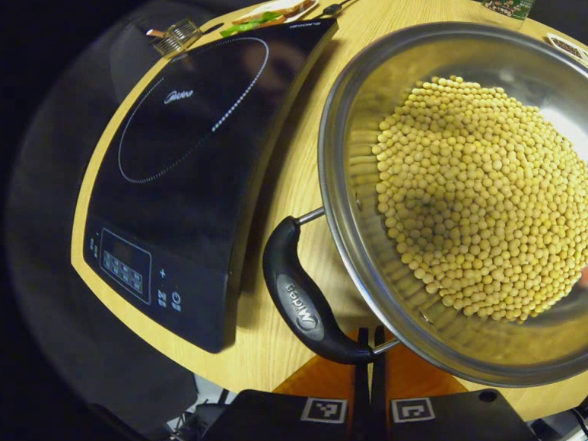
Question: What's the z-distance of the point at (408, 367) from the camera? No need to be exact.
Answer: The camera is 0.08 m from the point at (408, 367).

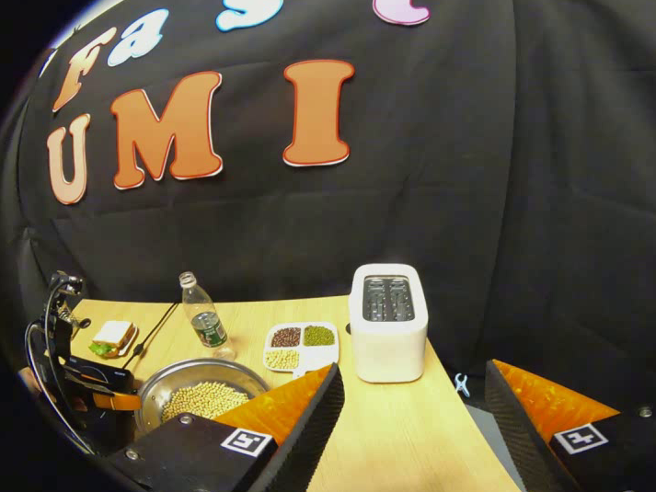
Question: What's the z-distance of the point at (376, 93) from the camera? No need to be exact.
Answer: The camera is 0.63 m from the point at (376, 93).

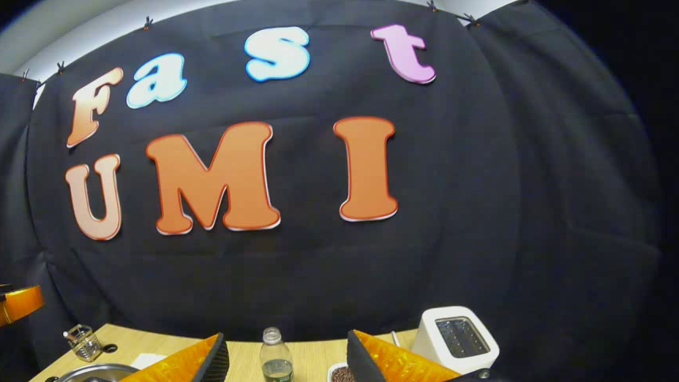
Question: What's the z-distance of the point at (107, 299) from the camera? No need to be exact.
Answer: The camera is 0.53 m from the point at (107, 299).

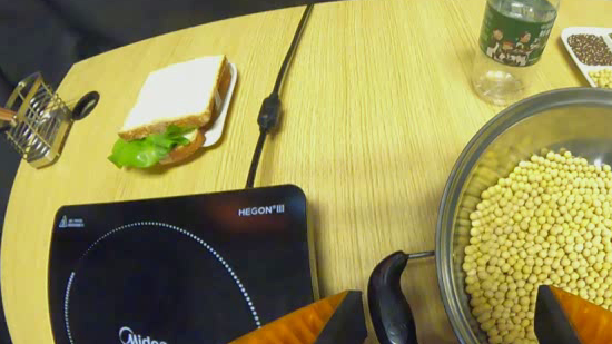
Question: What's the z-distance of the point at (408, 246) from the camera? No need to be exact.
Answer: The camera is 0.24 m from the point at (408, 246).

